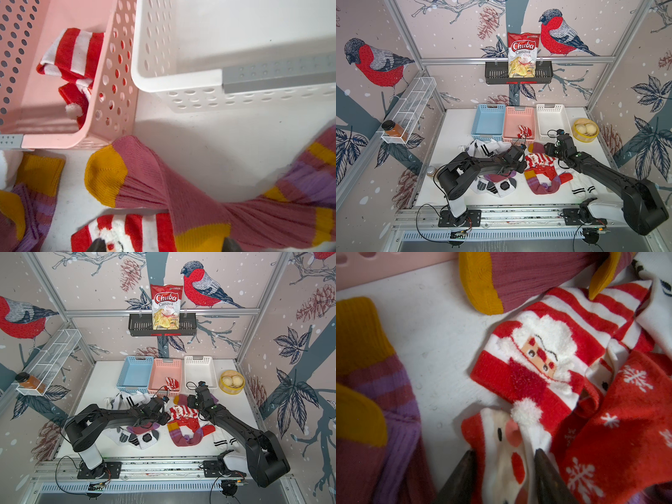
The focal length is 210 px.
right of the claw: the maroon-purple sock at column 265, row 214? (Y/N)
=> Y.
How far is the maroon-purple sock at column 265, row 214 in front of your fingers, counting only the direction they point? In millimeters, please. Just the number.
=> 51
